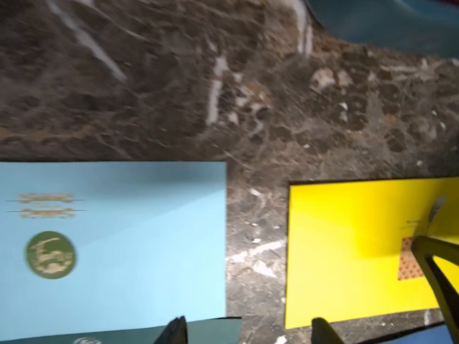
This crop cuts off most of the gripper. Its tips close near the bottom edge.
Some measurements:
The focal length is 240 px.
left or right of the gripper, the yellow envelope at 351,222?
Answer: My answer: right.
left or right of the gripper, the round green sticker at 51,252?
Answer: My answer: left.
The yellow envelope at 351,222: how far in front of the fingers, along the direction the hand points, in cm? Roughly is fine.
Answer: Around 9 cm forward.
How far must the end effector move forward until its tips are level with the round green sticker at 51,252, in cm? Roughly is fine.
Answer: That'd be 6 cm.
